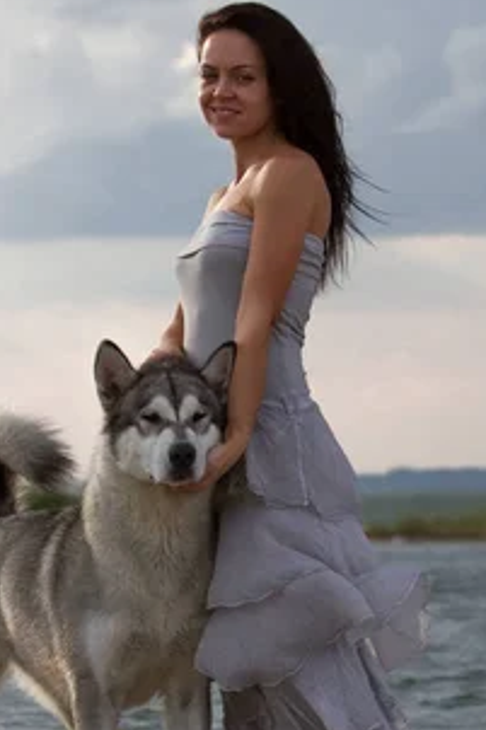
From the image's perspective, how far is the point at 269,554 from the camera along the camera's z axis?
20.8ft

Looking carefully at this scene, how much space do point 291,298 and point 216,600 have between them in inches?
40.0

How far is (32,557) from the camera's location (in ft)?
22.7

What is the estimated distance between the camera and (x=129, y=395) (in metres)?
6.25

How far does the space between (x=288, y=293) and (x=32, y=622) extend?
56.4 inches

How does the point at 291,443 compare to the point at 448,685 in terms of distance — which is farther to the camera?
the point at 448,685

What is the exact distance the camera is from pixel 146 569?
637 centimetres

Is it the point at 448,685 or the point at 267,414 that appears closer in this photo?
the point at 267,414

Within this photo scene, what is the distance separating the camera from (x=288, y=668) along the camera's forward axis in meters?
6.35

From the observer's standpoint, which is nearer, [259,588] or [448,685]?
[259,588]

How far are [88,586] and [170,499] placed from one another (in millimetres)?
420

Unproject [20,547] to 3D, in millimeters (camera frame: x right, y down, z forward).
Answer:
(-783, 642, 7019)

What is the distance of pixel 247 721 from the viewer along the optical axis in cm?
664

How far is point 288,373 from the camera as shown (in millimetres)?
6567

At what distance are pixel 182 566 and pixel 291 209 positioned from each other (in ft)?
3.92

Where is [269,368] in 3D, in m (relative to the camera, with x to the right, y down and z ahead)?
(0.09, 0.01, 6.55)

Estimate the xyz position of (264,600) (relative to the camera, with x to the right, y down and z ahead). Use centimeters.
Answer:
(7, 74, 630)

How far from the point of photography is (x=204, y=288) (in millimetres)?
6578

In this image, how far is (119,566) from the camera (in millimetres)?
6373

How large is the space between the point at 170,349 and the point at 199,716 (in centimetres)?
122

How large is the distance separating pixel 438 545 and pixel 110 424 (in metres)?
35.2
